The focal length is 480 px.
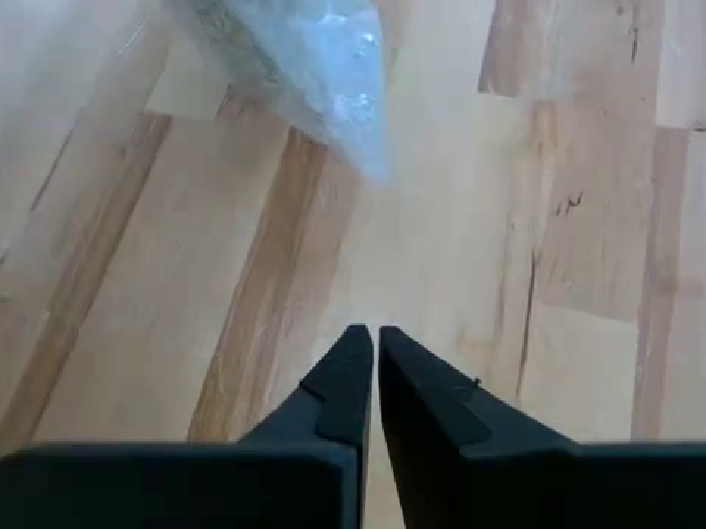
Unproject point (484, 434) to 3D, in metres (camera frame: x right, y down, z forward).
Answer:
(0.017, 0.022, 0.061)

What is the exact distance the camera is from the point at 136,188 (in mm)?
244

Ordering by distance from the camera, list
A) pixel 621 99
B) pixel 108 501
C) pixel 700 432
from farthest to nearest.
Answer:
pixel 621 99 > pixel 700 432 > pixel 108 501

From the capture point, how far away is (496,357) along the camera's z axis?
0.205 meters

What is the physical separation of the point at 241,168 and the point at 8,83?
16.3 centimetres

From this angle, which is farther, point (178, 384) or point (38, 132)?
point (38, 132)

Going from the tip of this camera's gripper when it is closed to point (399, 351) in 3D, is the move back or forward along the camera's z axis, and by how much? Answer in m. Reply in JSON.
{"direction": "back", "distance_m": 0.021}

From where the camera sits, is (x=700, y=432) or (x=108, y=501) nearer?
(x=108, y=501)

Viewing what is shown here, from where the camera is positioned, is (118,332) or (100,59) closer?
(118,332)

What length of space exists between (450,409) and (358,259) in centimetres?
15.8

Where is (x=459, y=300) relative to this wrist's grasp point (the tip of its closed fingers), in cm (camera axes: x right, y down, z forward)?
(4.2, -0.4, 10.5)

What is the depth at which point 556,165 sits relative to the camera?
0.236m

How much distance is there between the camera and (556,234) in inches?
8.79

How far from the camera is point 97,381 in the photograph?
0.687 feet

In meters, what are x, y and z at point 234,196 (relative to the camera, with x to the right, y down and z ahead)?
(-0.060, -0.035, 0.240)

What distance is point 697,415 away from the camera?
194mm

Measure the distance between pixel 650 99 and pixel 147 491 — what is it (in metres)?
0.286

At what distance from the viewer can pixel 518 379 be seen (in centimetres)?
20.2

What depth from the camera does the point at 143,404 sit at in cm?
20.5

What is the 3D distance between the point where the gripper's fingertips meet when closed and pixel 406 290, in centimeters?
11.0

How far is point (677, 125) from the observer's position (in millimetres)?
239

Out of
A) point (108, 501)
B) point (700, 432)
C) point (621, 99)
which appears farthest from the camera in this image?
point (621, 99)

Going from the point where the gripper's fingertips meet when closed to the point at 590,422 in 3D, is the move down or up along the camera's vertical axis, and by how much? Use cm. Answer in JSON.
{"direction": "down", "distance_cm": 4.4}

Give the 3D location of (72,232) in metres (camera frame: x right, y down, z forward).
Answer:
(-0.144, -0.016, 0.237)

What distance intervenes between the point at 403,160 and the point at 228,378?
0.440 feet

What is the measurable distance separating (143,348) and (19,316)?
0.221 ft

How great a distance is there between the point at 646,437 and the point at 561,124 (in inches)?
5.86
